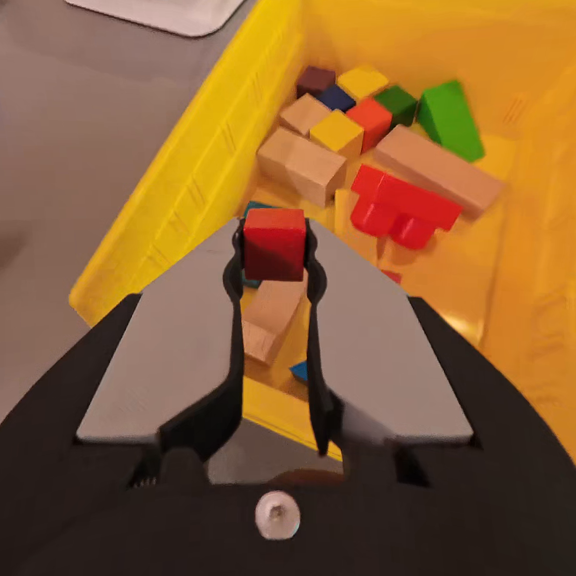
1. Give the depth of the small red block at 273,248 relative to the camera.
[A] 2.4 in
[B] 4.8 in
B
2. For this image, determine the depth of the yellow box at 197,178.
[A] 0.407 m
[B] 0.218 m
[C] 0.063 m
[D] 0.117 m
B
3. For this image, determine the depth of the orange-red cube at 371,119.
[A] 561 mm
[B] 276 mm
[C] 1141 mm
B
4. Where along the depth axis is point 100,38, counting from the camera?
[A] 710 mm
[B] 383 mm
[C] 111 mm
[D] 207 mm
B
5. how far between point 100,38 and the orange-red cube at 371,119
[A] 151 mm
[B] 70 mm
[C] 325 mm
C
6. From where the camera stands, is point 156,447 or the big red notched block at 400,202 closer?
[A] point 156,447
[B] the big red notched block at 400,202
A
